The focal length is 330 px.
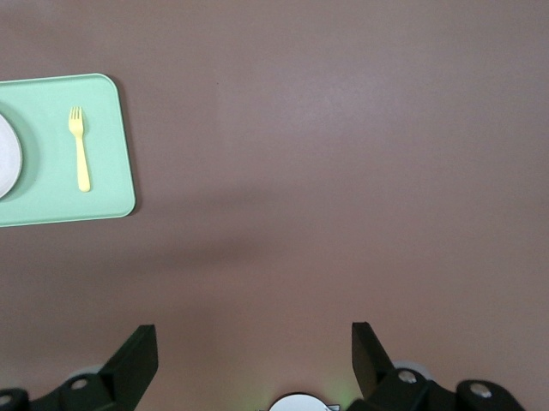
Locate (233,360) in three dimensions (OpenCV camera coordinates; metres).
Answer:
(-0.092, 0.327, 0.704)

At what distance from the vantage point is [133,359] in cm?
12.4

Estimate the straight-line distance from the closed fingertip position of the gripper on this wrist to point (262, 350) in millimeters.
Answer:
588

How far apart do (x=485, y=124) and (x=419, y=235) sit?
0.769 feet

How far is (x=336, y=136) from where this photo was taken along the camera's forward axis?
0.610 meters

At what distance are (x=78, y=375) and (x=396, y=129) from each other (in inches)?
23.88

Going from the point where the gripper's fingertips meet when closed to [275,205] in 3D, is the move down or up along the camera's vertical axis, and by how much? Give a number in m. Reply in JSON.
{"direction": "up", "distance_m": 0.062}

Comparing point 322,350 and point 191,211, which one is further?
point 322,350

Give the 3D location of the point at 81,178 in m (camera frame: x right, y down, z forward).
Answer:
(-0.375, -0.054, 0.631)

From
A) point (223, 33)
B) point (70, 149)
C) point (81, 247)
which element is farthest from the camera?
point (81, 247)

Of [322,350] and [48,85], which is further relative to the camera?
[322,350]

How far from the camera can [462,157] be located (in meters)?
0.612

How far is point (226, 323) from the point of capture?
688 mm

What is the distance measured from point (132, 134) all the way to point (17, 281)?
39.9 cm

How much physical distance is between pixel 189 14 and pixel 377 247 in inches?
21.59

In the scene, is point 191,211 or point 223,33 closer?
point 223,33

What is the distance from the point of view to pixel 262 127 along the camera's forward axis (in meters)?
0.609

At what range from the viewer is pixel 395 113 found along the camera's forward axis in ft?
1.967

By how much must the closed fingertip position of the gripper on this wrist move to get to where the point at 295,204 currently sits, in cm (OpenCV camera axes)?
(4.7, -6.5, 47.2)

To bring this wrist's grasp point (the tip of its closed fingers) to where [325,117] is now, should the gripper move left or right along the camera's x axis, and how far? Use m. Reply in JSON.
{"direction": "right", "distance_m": 0.100}

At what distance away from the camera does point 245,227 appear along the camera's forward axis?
2.123 ft

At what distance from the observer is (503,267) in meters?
0.652

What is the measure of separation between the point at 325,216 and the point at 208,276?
0.262 meters

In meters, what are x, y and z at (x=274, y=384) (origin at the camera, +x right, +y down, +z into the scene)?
(-0.004, 0.384, 0.713)

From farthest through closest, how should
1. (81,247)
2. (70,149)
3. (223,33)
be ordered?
(81,247)
(70,149)
(223,33)

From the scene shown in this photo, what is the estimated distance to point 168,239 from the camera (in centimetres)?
65.5

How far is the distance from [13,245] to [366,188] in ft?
2.337
